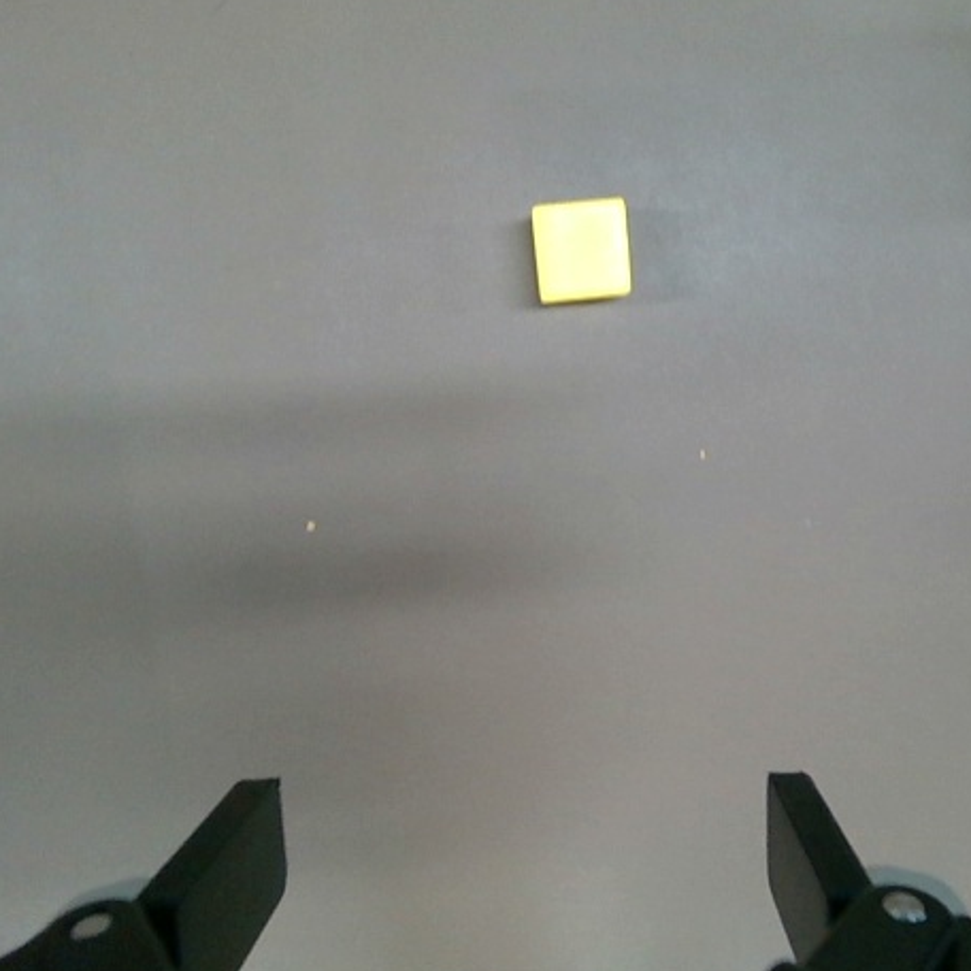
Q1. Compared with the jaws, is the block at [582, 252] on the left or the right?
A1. right

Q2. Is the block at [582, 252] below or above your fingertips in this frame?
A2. above

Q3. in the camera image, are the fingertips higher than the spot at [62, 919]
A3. yes

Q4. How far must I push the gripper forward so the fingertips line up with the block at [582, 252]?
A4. roughly 31.2 cm

